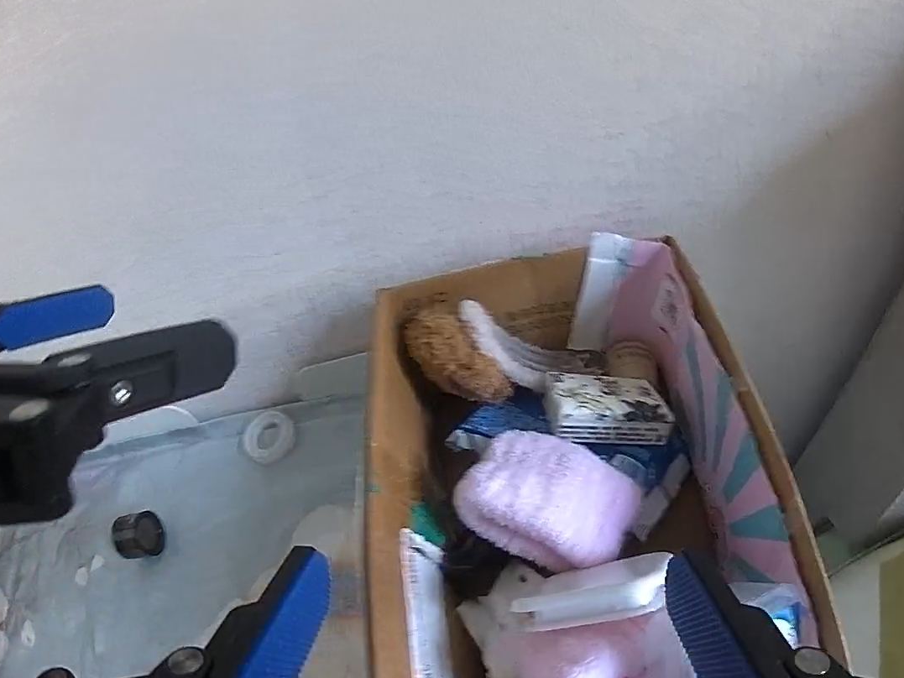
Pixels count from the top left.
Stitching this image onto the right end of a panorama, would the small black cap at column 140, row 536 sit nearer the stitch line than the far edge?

yes

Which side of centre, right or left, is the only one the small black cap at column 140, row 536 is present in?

left

